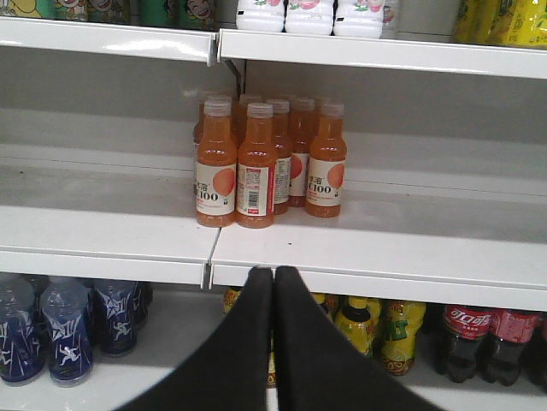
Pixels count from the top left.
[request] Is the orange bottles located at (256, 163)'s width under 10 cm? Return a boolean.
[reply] true
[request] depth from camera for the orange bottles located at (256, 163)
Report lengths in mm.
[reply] 644 mm
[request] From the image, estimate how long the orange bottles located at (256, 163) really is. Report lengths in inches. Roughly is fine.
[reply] 8 in
